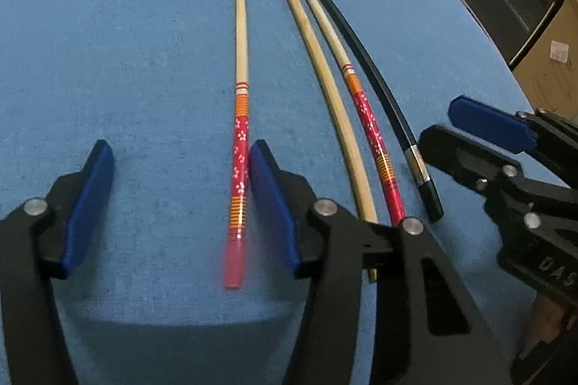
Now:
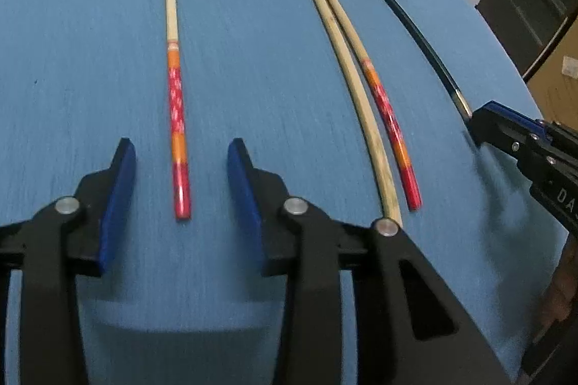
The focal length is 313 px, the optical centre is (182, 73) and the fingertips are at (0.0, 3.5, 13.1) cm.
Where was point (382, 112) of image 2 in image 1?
[361, 122]
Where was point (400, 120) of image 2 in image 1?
[382, 129]
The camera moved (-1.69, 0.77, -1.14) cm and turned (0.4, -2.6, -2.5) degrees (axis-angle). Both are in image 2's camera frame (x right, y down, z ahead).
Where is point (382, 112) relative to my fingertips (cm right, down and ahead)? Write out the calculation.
Same point in image 1: (361, 122)
Lens distortion: noticeable, but triangulation still works here
Without the rotation = (361, 122) rotated by (-0.4, 2.6, 2.5) degrees = (378, 134)
Disparity in y = 134 - 112 = 22 px
Pixels from centre = 134 - 73 = 61 px
Depth = (focal length · move down - pixels from centre · move ahead) / disparity = (313 · 0.77 - 61 · (-1.14)) / 22 = (241.01 - (-69.54)) / 22 = 310.55 / 22 = 14.1 cm
Right of the camera ≈ 10.7 cm
Down from the camera ≈ 2.1 cm
Offset = (right, down, depth) - fingertips = (10.7, 2.1, 14.1) - (0.0, 3.5, 13.1) = (10.7, -1.4, 1.0) cm
Would closing now pinch that exact spot? no
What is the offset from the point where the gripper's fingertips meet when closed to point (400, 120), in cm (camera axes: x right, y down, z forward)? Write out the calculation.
Same point in image 1: (382, 129)
Lens distortion: noticeable, but triangulation still works here
Without the rotation = (382, 129) rotated by (-0.4, 2.6, 2.5) degrees = (400, 142)
Disparity in y = 142 - 120 = 22 px
Pixels from centre = 142 - 73 = 69 px
Depth = (focal length · move down - pixels from centre · move ahead) / disparity = (313 · 0.77 - 69 · (-1.14)) / 22 = (241.01 - (-78.66)) / 22 = 319.67 / 22 = 14.5 cm
Right of the camera ≈ 12.4 cm
Down from the camera ≈ 2.7 cm
Offset = (right, down, depth) - fingertips = (12.4, 2.7, 14.5) - (0.0, 3.5, 13.1) = (12.4, -0.8, 1.4) cm
Would closing now pinch that exact spot? no
